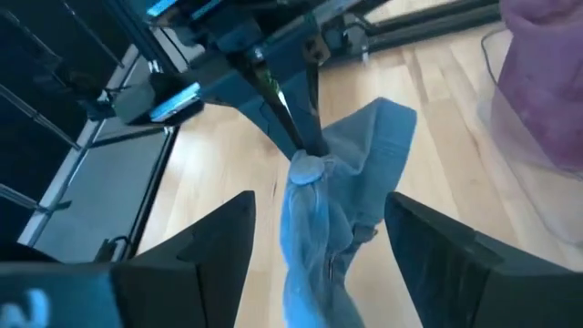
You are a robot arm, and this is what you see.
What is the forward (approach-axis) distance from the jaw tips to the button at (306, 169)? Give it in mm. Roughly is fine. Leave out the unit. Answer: 49
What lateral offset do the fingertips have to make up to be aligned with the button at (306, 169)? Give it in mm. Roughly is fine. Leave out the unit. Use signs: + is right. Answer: -3
